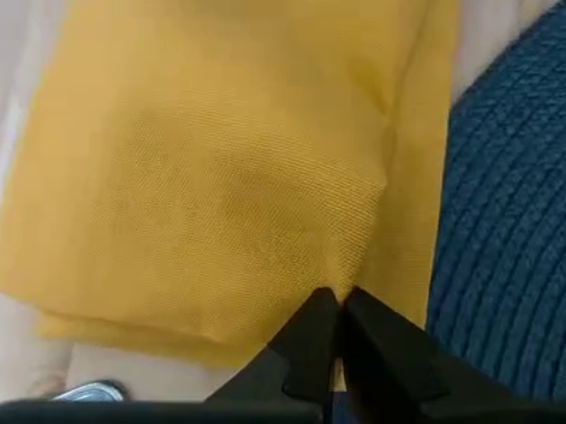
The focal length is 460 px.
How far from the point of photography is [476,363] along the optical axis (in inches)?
4.97

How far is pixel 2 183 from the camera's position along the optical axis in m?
0.165

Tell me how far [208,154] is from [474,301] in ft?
0.281

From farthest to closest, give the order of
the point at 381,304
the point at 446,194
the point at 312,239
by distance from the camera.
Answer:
the point at 446,194
the point at 312,239
the point at 381,304

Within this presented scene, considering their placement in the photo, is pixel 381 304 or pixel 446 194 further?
pixel 446 194

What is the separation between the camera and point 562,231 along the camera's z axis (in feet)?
0.426

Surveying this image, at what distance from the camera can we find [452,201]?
0.451 feet

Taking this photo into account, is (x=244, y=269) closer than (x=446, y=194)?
Yes

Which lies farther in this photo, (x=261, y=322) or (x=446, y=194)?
(x=446, y=194)

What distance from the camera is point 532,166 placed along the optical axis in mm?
136

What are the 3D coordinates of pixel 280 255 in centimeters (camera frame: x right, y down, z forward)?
(0.0, 1.1, 11.6)

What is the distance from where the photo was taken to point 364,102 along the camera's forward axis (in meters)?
0.136

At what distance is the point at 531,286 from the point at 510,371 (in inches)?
0.98

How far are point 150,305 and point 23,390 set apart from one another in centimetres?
6.0

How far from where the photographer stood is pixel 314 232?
0.375ft

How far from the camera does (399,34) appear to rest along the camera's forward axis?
0.462 feet

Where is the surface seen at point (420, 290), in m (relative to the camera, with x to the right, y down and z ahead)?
(0.040, 0.023, 0.130)

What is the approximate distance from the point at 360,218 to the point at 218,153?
1.57 inches

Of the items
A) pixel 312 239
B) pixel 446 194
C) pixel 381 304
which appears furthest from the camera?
pixel 446 194

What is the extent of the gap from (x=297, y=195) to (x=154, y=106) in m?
0.047

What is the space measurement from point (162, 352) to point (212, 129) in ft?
0.231

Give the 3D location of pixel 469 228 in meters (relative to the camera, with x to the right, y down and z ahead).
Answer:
(0.056, 0.005, 0.135)

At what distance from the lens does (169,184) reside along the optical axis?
0.125m
